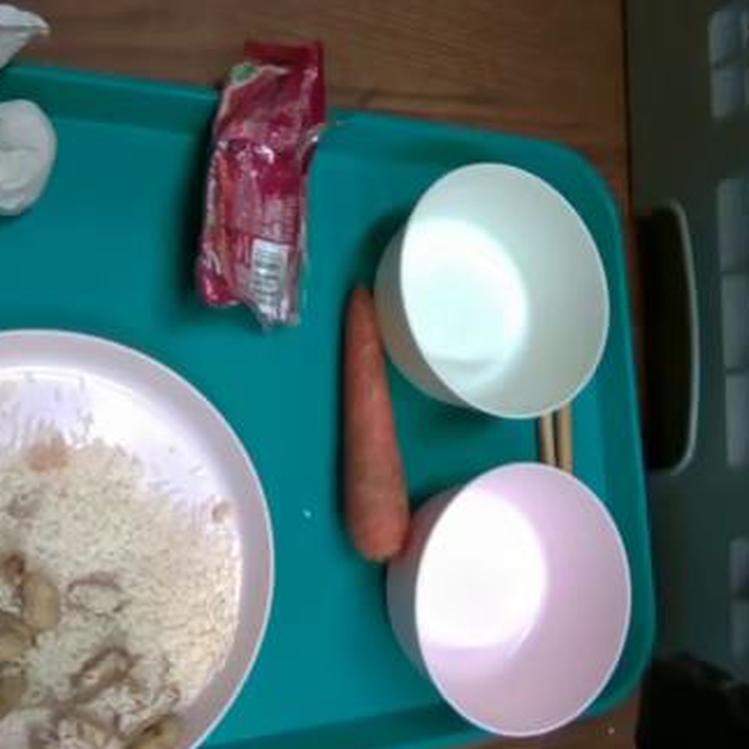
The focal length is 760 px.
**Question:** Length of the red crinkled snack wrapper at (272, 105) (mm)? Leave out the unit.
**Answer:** 116

